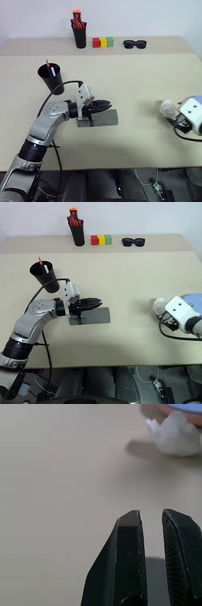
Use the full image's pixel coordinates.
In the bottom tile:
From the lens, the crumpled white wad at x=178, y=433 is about 29.4 centimetres away.
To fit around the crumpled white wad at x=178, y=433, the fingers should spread 5.4 centimetres.
